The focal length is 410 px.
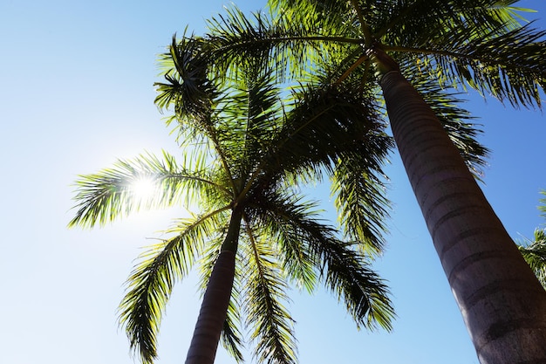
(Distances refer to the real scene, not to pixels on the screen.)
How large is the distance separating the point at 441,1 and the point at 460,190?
4012 mm

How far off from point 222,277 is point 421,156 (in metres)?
4.16

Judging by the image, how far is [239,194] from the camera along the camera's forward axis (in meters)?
8.16

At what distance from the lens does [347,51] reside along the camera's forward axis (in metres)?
7.81

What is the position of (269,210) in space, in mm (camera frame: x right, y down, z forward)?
(-62, 589, 8406)

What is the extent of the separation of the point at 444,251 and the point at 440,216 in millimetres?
279

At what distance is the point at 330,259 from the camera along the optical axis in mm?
8117

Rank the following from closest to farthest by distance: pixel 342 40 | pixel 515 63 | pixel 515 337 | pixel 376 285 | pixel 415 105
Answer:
1. pixel 515 337
2. pixel 415 105
3. pixel 515 63
4. pixel 342 40
5. pixel 376 285

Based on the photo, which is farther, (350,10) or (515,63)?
(350,10)

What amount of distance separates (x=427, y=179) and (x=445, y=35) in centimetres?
393

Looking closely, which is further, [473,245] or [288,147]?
[288,147]

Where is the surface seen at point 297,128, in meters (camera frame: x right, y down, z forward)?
(0.39, -0.83, 6.39)

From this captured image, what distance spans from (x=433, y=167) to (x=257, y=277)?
20.9ft

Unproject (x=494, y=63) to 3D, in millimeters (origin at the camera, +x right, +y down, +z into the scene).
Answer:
(3171, -1701, 5895)

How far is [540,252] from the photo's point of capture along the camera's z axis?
1203 centimetres

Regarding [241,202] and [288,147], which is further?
[241,202]

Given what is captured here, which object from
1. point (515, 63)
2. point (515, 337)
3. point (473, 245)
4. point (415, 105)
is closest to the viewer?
point (515, 337)

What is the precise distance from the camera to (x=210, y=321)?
598cm

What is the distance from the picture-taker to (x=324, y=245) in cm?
820

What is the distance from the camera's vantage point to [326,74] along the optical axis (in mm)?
7598

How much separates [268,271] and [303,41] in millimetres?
4850

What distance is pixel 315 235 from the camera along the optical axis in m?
8.28

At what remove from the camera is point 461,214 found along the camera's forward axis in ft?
9.21
